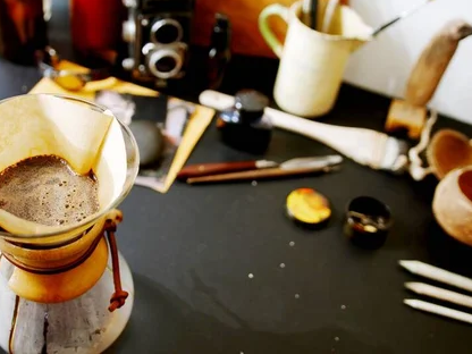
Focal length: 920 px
Q1. which one closer to camera, the paper coffee filter or the wooden handled tool at (275, 171)?
A1. paper coffee filter

Q2. Distance from the paintbrush at (331, 135) to the wooden handled tool at (275, 171), in centimeters? Number only.
A2. 8.0

Q3. The wooden handled tool at (275, 171), length end to end, in centimeters? Number only.
A3. 15.8

